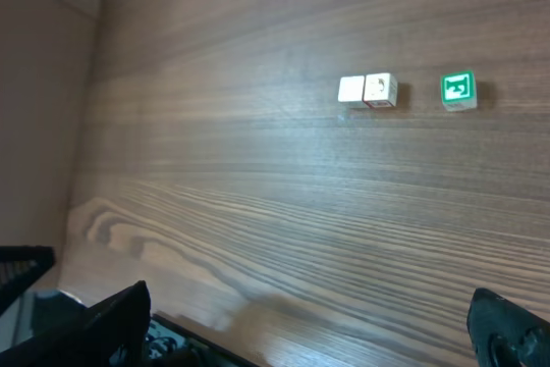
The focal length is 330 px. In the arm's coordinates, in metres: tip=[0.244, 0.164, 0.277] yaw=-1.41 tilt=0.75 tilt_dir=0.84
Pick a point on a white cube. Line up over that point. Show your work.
White cube: pixel (381, 85)
Spot straight below the gripper: (452, 247)
Gap right in the picture ≈ -0.060 m
Gap up in the picture ≈ 0.177 m
Picture right, in the arm's axes = (cos(yaw), sin(yaw)) = (cos(-1.41), sin(-1.41)) = (0.160, -0.987)
Picture up, in the arm's axes = (-sin(yaw), cos(yaw)) = (0.987, 0.160)
Move = gap right × picture right + gap up × picture up = -0.060 × (0.160, -0.987) + 0.177 × (0.987, 0.160) = (0.165, 0.088) m
Target = tip + move = (0.244, 0.164) + (0.165, 0.088) = (0.409, 0.252) m
Length of the move = √(0.165² + 0.088²) = 0.187 m
Lined up before moving (within 0.02 m)? 0.187 ≥ 0.02, so no
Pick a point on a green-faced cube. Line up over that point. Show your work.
Green-faced cube: pixel (458, 83)
Spot straight below the gripper: (452, 247)
Gap right in the picture ≈ 0.018 m
Gap up in the picture ≈ 0.162 m
Picture right, in the arm's axes = (cos(yaw), sin(yaw)) = (cos(-1.41), sin(-1.41)) = (0.160, -0.987)
Picture up, in the arm's axes = (-sin(yaw), cos(yaw)) = (0.987, 0.160)
Move = gap right × picture right + gap up × picture up = 0.018 × (0.160, -0.987) + 0.162 × (0.987, 0.160) = (0.163, 0.008) m
Target = tip + move = (0.244, 0.164) + (0.163, 0.008) = (0.407, 0.172) m
Length of the move = √(0.163² + 0.008²) = 0.163 m
Lined up before moving (within 0.02 m)? 0.163 ≥ 0.02, so no
